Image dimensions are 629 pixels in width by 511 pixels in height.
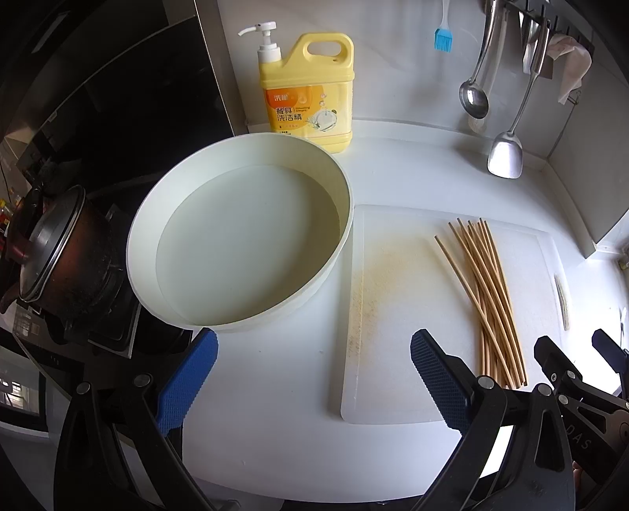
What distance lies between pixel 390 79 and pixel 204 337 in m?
0.46

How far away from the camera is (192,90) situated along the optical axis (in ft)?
0.89

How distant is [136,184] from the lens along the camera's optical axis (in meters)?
0.43

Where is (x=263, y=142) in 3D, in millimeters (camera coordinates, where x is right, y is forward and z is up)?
(-78, 325, 180)

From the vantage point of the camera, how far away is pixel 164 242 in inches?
11.80

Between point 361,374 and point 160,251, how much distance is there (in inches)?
12.02

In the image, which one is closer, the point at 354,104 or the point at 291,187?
the point at 291,187

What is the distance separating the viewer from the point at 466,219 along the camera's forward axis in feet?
0.99

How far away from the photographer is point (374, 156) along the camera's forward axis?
39.3 cm

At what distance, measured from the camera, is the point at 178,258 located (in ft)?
0.94

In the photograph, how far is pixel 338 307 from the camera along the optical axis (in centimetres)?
26.6

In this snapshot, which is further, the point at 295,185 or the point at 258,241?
the point at 295,185

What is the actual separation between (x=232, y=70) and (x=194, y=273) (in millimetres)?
351

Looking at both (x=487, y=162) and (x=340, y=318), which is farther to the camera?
(x=487, y=162)

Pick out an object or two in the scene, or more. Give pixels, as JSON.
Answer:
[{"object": "stove pot", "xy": [59, 256]}]

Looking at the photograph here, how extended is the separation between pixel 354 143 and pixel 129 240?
0.41 meters

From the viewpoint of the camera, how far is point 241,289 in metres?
0.26

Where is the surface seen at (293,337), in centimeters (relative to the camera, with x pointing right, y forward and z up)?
(-2.4, 25.6, -8.2)
